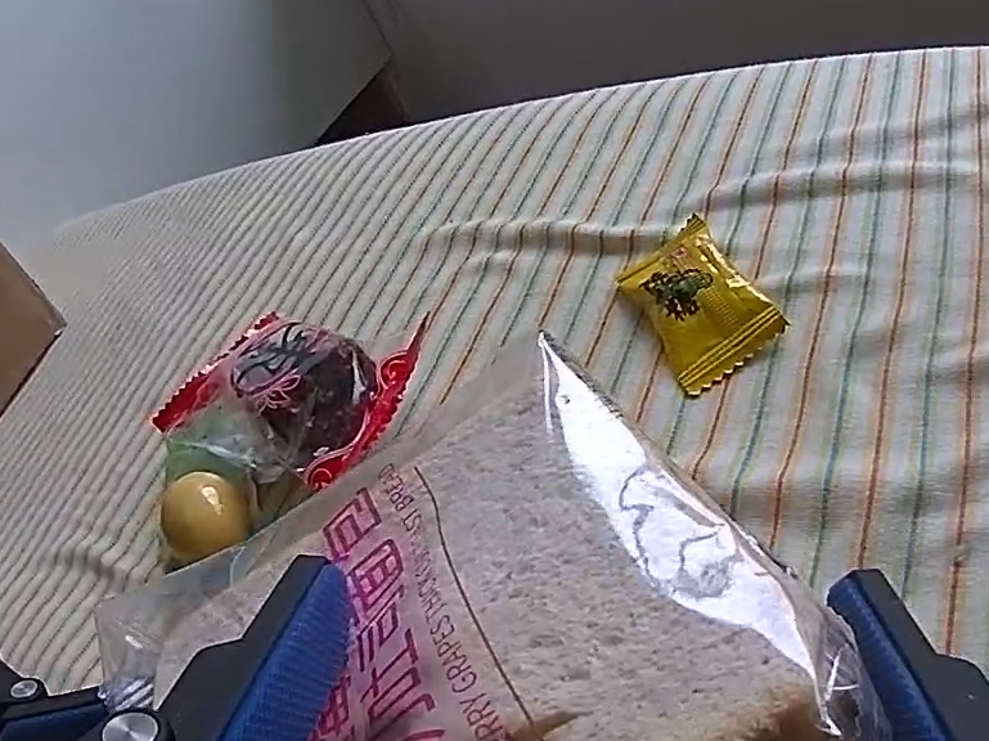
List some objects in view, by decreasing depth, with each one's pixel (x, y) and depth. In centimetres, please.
- red snack packet: [304, 400], 18.5 cm
- yellow candy packet: [709, 319], 17.9 cm

